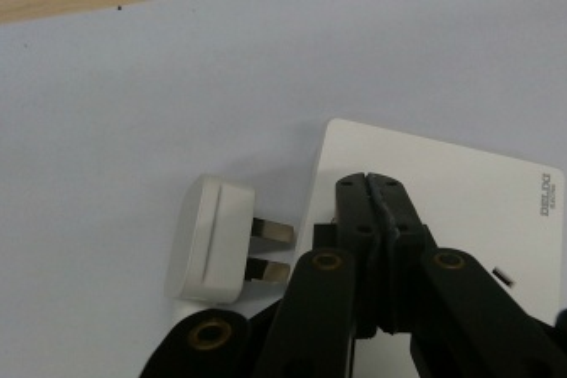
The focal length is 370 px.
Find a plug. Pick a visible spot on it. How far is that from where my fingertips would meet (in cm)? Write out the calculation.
Where the fingertips would meet: at (374, 223), depth ≈ 11.2 cm
Plug: at (210, 269), depth ≈ 9.8 cm
Forward = object depth − fingertip depth = 9.8 − 11.2 = -1.4 cm
Right of the fingertips ≈ -4.5 cm
Down from the fingertips ≈ 1.1 cm
Straight-line distance = √(forward² + right² + down²) = √((-1.4)² + (-4.5)² + 1.1²) = 4.8 cm
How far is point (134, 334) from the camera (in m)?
0.123
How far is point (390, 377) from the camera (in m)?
0.106
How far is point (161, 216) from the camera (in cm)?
13.3
